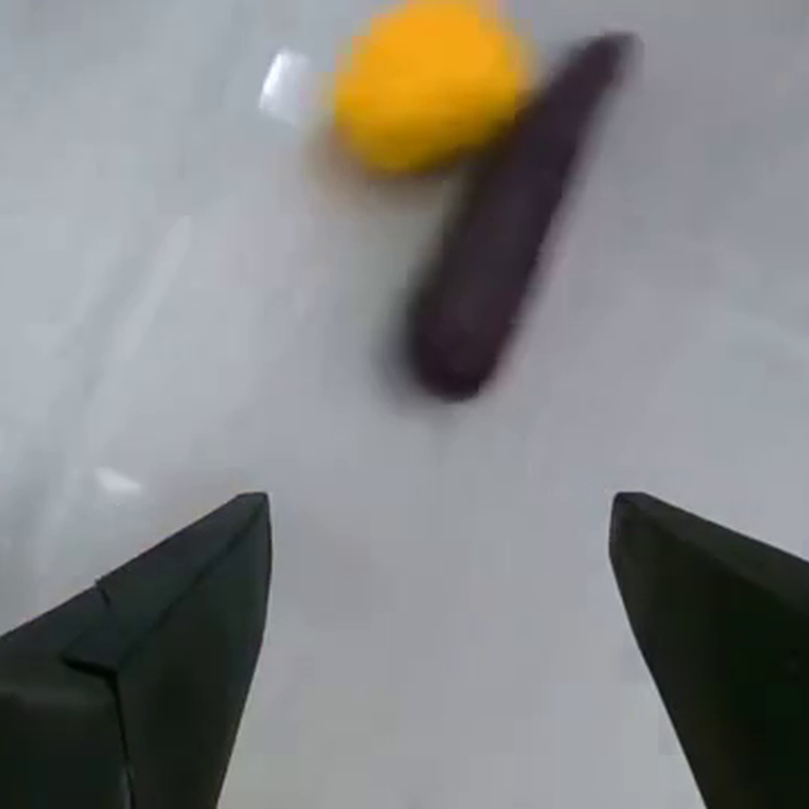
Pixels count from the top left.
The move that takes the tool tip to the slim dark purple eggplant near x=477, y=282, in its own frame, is 2.0 centimetres right, 1.7 centimetres up and 12.5 centimetres forward.
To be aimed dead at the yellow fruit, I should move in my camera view up.
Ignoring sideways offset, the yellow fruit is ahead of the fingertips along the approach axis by 14.1 centimetres.
